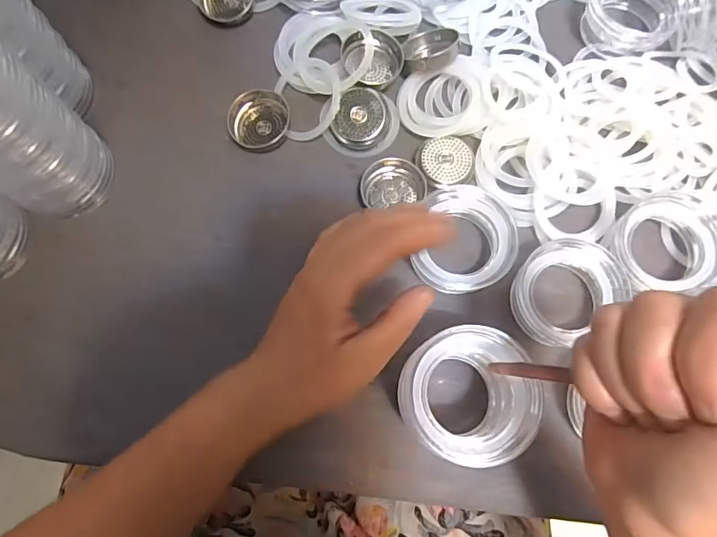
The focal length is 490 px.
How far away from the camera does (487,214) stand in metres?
0.328

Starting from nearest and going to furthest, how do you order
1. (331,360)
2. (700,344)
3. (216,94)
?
(700,344)
(331,360)
(216,94)

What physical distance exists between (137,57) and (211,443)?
0.989 ft

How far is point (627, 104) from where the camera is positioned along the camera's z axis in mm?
351

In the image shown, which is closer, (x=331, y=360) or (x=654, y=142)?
(x=331, y=360)

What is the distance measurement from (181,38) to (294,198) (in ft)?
0.529

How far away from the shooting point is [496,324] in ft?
1.085

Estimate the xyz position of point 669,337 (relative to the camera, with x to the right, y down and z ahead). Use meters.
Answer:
(0.101, 0.022, 0.159)

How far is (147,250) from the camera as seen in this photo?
34.2cm

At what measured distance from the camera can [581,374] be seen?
18.9 centimetres

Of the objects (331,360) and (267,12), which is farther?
(267,12)

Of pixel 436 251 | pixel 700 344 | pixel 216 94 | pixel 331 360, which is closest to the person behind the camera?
pixel 700 344

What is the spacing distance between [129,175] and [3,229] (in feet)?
0.281

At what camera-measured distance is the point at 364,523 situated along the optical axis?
1.405 ft

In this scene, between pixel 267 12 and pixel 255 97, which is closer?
pixel 255 97

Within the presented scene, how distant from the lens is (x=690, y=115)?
35.2 cm

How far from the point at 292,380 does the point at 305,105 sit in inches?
8.69

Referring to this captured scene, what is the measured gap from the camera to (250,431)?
24.6 centimetres

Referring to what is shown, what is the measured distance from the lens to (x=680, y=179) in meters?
0.347

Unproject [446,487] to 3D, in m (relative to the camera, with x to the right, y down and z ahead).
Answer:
(0.054, 0.136, 0.304)

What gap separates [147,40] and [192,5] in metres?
0.046

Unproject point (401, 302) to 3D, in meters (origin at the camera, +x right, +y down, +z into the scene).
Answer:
(0.022, 0.018, 0.254)
